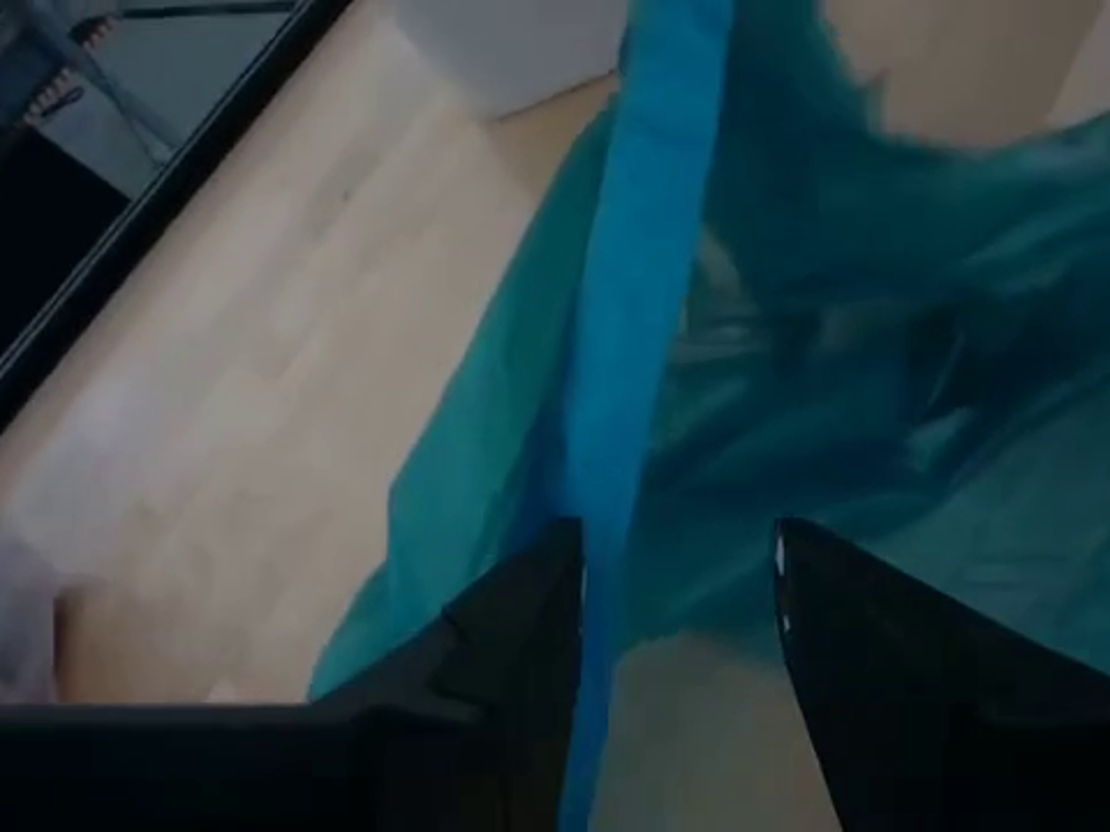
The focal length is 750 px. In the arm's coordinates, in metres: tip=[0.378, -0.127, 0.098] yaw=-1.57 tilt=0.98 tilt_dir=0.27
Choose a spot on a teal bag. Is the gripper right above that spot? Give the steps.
Teal bag: at (949, 350)
Spot straight below the gripper: (796, 692)
Gap right in the picture ≈ 0.053 m
Gap up in the picture ≈ 0.078 m
Picture right, in the arm's axes = (cos(yaw), sin(yaw)) = (cos(-1.57), sin(-1.57)) = (0.001, -1.000)
Picture up, in the arm's axes = (-sin(yaw), cos(yaw)) = (1.000, 0.001)
Move = gap right × picture right + gap up × picture up = 0.053 × (0.001, -1.000) + 0.078 × (1.000, 0.001) = (0.078, -0.053) m
New position = tip + move = (0.378, -0.127) + (0.078, -0.053) = (0.456, -0.180) m
Length of the move = √(0.078² + (-0.053)²) = 0.094 m
Lined up (within 0.02 m)? 0.094 ≥ 0.02, so no
